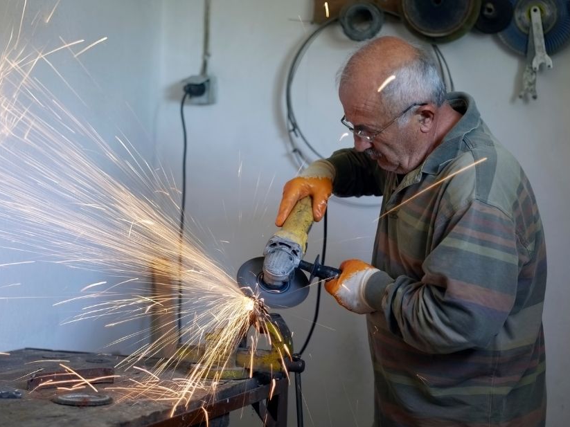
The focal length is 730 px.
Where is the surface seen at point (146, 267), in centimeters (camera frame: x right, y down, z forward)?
(-71, 28, 371)

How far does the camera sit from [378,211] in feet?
11.7

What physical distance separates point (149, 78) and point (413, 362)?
2.22 meters

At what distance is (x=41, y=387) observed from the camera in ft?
6.41

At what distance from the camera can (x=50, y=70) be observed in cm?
293

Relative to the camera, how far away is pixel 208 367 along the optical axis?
2.19 metres

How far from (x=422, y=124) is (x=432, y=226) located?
319mm

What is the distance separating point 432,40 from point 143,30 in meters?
1.44

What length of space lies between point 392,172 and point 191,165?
5.23ft

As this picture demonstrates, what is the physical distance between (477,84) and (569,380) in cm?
139

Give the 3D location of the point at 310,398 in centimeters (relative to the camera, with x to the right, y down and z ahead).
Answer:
(13, 94, 373)

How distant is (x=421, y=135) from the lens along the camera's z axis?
87.6 inches

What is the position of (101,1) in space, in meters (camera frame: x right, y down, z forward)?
(-0.84, -0.97, 3.32)

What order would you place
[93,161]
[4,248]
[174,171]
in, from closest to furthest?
[4,248], [93,161], [174,171]

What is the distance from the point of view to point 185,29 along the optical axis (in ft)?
12.6

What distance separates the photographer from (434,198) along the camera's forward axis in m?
2.14

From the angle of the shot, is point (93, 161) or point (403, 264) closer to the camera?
point (403, 264)

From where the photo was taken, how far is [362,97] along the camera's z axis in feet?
7.16

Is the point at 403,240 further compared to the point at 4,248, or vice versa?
the point at 4,248

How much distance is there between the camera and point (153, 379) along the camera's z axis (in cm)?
210

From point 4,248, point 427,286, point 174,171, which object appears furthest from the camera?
point 174,171

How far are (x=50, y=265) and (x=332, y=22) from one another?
1750 millimetres
